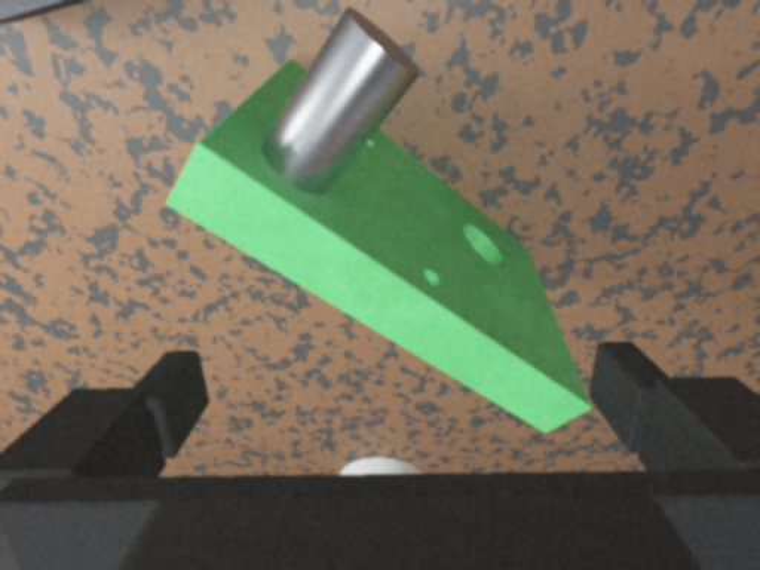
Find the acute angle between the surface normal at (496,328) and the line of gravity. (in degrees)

Around 90°.

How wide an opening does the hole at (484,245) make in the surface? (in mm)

Around 28 mm.

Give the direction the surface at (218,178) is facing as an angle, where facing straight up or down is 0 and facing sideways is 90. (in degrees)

Around 0°.

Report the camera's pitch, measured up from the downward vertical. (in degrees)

Around 38°.

